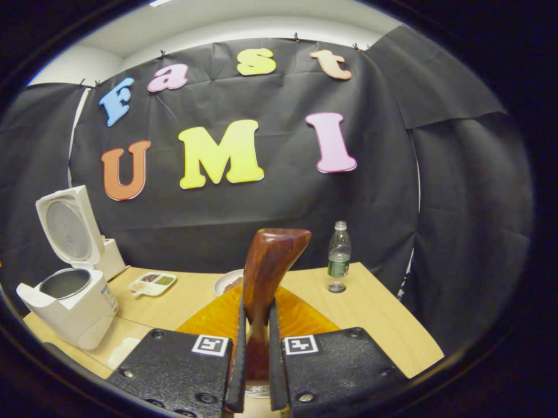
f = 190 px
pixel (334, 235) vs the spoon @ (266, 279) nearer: the spoon @ (266, 279)
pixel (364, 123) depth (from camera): 0.671 metres
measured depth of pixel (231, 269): 0.734 metres
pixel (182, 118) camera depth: 0.647 metres
